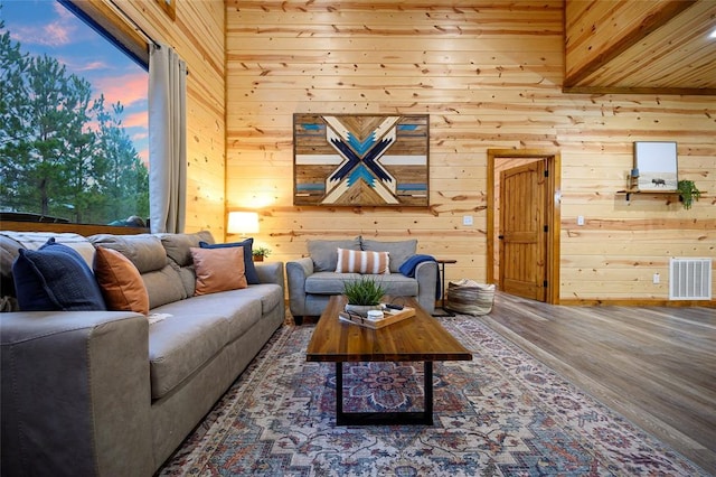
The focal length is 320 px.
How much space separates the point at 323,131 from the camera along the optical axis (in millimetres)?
4211

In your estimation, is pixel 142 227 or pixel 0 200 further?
pixel 142 227

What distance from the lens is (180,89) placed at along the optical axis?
3.01 m

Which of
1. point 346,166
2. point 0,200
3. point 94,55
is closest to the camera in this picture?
point 0,200

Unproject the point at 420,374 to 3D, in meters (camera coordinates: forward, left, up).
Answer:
(2.08, -0.40, -0.88)

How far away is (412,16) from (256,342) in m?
4.38

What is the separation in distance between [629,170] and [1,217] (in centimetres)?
605

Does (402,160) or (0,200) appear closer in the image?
(0,200)

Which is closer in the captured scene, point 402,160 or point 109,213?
point 109,213

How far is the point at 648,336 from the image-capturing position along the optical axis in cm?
287

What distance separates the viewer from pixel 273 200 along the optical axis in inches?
168

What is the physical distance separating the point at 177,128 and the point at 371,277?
2.34 m

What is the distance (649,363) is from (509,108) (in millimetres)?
3293

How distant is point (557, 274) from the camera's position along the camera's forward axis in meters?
4.25

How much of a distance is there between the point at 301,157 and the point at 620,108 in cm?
425

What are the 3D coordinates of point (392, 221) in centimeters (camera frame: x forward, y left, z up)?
(425, -45, 23)

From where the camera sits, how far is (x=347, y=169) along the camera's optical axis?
4199mm

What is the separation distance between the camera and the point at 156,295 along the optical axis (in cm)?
209

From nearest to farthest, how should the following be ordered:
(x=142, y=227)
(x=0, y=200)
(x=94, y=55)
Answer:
1. (x=0, y=200)
2. (x=94, y=55)
3. (x=142, y=227)

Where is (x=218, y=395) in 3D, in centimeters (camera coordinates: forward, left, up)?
(168, 73, -82)

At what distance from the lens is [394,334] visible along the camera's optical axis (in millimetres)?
1665

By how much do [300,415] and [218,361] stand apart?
0.51 m

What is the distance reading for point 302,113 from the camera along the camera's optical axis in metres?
4.23
